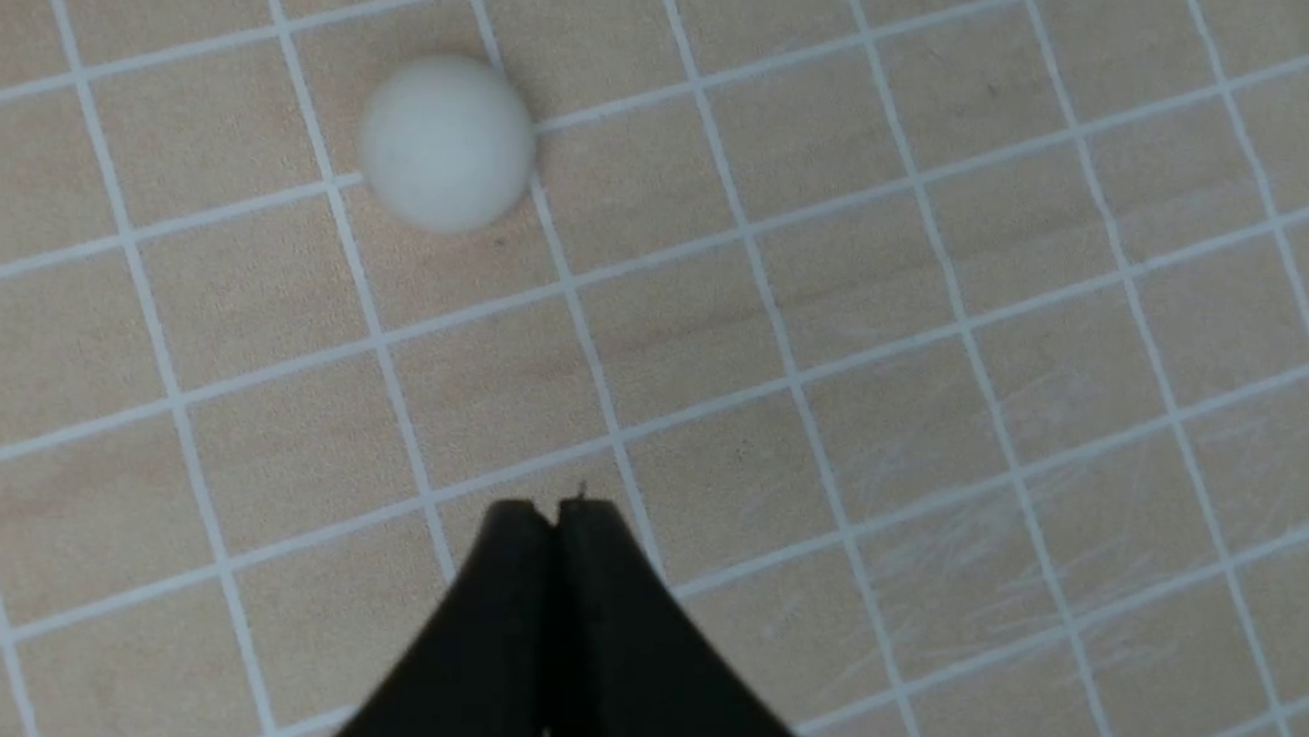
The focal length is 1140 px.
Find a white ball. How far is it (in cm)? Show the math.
Position in the image: (446, 139)
Edge pixels: (385, 83), (509, 207)
Size in pixels = √((509 - 385)² + (207 - 83)²) = 175 px
Actual size ≈ 3.8 cm
Depth = focal length · actual size / size in pixels = 1140 · 3.8 / 175 = 24.8 cm
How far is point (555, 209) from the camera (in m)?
0.282
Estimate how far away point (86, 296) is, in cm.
26.2
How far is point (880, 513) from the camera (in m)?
0.285
